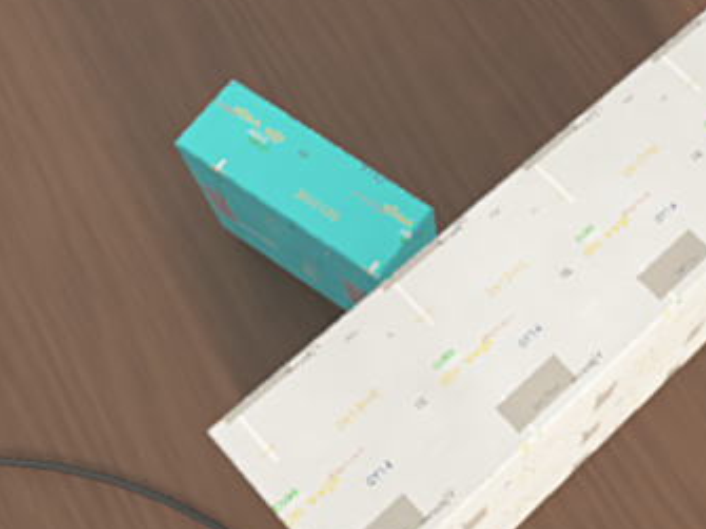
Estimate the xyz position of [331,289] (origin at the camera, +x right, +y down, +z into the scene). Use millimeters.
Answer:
(-8, 10, 437)

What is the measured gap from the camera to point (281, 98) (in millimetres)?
491

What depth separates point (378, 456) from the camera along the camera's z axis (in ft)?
0.91

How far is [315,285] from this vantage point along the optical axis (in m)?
0.45

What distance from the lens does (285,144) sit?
0.40m

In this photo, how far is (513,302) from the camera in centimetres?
28.7

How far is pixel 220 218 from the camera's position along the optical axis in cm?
46.1

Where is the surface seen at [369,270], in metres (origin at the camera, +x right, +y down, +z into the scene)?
(0.006, 0.002, 0.374)

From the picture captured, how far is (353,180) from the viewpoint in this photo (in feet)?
1.27

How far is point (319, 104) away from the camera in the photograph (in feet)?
1.60

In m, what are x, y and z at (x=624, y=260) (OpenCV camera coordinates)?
(0.072, -0.001, 0.288)

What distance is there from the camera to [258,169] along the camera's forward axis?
392mm
